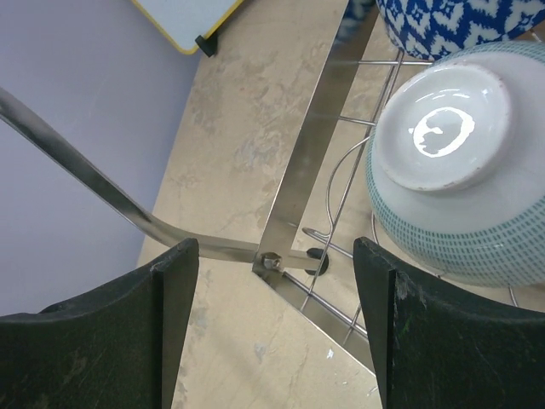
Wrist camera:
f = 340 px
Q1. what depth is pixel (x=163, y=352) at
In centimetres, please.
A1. 10.3

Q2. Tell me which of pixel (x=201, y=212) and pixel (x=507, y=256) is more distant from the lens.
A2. pixel (x=201, y=212)

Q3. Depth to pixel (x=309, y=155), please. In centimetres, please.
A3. 23.1

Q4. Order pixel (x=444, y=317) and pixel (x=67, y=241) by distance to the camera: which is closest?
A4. pixel (x=444, y=317)

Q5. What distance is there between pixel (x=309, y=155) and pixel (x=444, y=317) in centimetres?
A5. 17.4

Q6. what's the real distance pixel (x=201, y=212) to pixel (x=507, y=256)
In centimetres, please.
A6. 37.5

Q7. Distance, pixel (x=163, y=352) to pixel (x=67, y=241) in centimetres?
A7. 52.3

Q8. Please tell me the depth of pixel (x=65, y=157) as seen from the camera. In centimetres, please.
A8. 14.5

